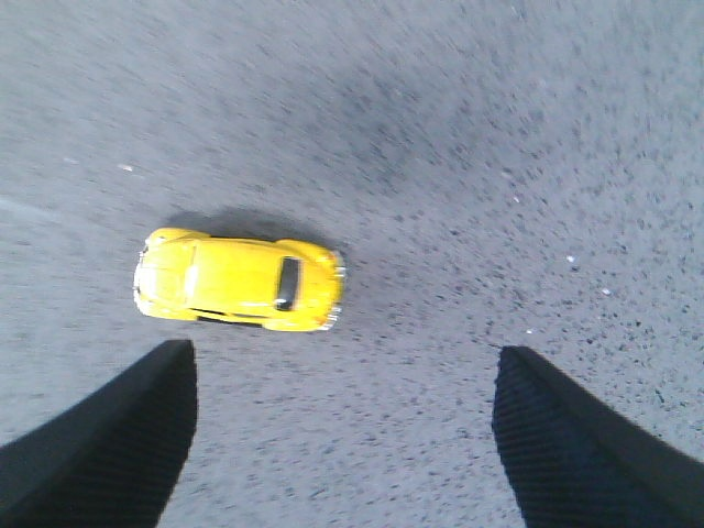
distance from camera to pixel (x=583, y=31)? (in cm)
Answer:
28.2 cm from the camera.
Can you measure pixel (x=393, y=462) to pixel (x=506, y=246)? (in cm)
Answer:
Roughly 12.2 cm.
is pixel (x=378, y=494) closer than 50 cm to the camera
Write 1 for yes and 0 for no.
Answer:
1
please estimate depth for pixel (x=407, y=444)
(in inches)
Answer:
It's about 10.7 in away.
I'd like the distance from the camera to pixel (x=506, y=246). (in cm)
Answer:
Depth: 27.7 cm.
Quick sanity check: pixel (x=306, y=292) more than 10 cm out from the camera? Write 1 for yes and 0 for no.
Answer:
1
